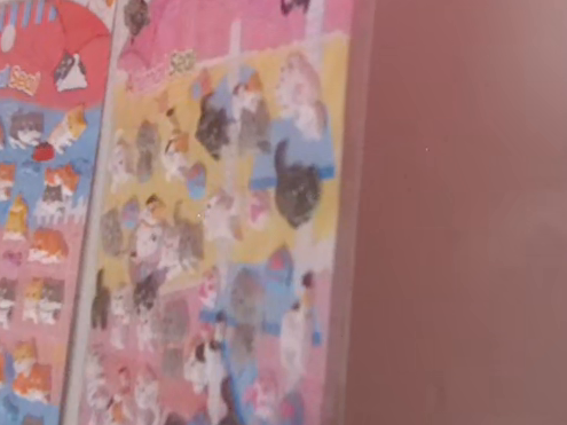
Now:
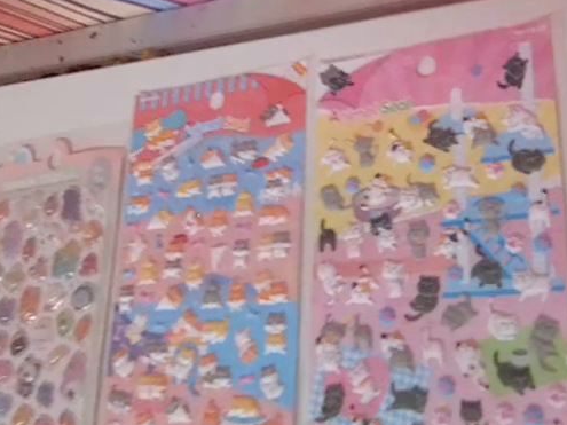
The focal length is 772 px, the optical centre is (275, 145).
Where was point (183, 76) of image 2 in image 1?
out of view
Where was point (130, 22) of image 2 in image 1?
out of view
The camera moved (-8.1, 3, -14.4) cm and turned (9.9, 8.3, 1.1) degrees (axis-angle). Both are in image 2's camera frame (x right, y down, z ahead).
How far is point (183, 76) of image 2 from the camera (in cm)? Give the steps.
In image 1: out of view, so can't triangulate
Depth: about 37.4 cm
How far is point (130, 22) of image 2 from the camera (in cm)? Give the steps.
In image 1: out of view, so can't triangulate
Depth: about 43.0 cm
